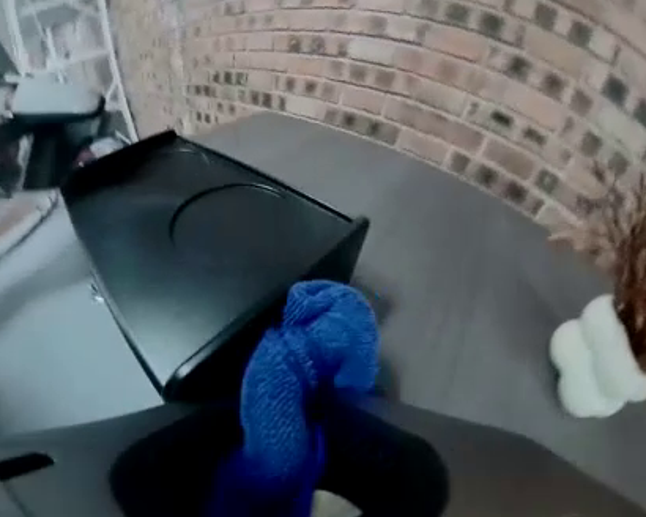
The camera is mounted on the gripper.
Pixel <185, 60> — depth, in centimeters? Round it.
Estimated at 74 cm.

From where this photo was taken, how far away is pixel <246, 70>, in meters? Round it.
It's about 0.65 m away.

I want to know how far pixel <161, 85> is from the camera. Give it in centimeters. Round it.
Its depth is about 92 cm.

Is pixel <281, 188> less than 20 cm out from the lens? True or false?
true

